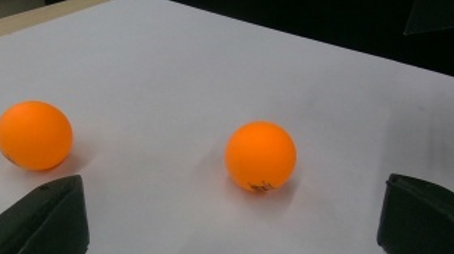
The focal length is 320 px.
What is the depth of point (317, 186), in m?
0.19
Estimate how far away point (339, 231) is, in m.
0.17
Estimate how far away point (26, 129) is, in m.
0.17
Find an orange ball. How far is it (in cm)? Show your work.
Pixel: (33, 136)
Opposite edges: (34, 101), (34, 169)
Apparent span = 169 − 101 = 68 px
Physical span ≈ 3.8 cm
Distance = focal length × physical span ÷ apparent span = 320 × 3.8 ÷ 68 = 17.9 cm
